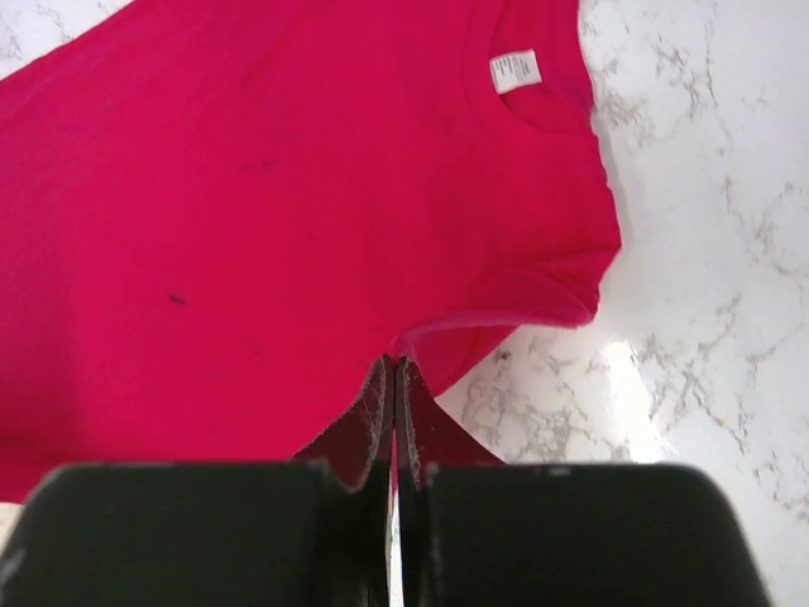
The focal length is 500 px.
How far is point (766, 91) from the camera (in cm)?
29.0
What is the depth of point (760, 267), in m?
0.290
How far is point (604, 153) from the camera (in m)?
0.317
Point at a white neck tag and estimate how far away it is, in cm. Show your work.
Position in the image: (515, 71)
Opposite edges: (492, 77), (536, 63)
Apparent size = √((536 − 492)² + (77 − 63)²) = 46 px
Real size ≈ 2.9 cm
Distance = focal length × real size ÷ apparent size = 500 × 2.9 ÷ 46 = 31.5 cm
